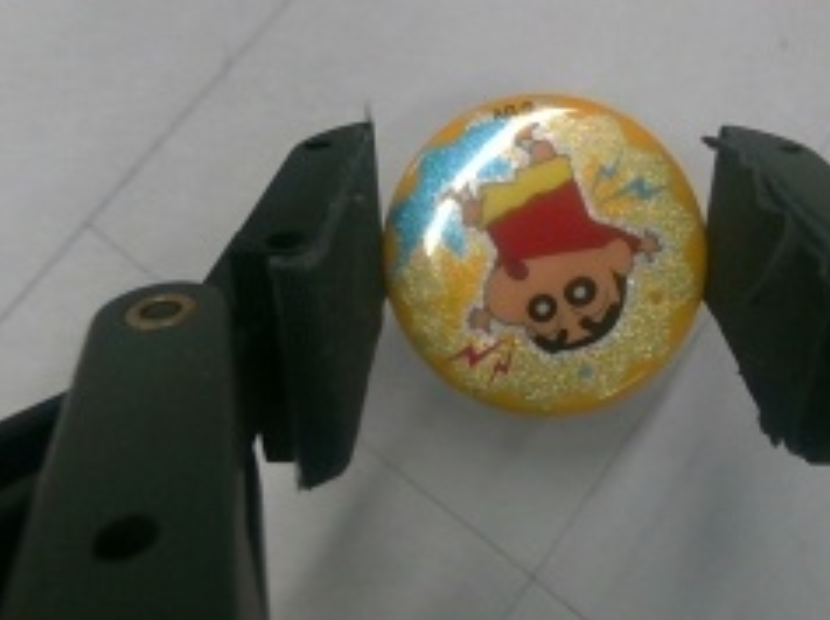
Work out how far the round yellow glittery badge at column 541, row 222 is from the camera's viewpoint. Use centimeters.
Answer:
9.3 cm
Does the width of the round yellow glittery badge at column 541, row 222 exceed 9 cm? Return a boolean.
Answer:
false
